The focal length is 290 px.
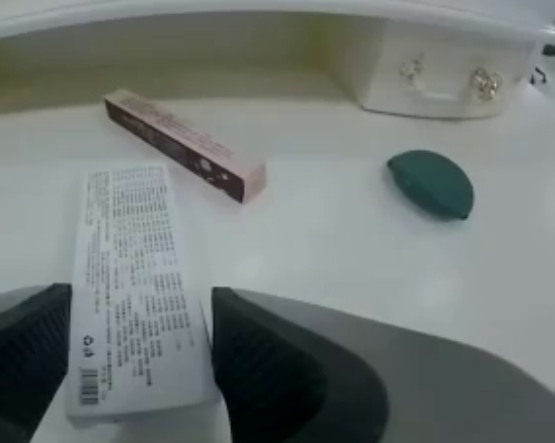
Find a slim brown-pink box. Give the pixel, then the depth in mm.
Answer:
(182, 143), 158 mm

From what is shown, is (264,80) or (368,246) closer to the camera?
(368,246)

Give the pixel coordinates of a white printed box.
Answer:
(137, 283)

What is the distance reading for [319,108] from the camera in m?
0.231

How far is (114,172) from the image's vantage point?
15.1cm

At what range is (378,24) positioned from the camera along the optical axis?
18.4cm

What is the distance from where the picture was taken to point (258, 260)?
0.145m

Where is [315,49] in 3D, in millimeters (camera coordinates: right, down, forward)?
(47, -160, 268)

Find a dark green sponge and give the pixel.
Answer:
(428, 184)

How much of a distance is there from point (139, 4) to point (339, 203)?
161mm

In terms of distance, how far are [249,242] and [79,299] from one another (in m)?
0.084

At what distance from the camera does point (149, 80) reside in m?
0.224

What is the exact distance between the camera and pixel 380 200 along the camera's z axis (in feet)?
0.601

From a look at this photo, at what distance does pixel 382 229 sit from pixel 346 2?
12.6cm

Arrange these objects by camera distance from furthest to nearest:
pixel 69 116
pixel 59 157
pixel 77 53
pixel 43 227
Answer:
pixel 77 53
pixel 69 116
pixel 59 157
pixel 43 227

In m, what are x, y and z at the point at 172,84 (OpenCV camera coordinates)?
(-0.084, -0.117, 0.225)

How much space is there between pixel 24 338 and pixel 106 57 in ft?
0.894

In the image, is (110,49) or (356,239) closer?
(356,239)

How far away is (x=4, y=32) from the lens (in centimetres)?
10.1

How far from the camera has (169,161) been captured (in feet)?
0.567
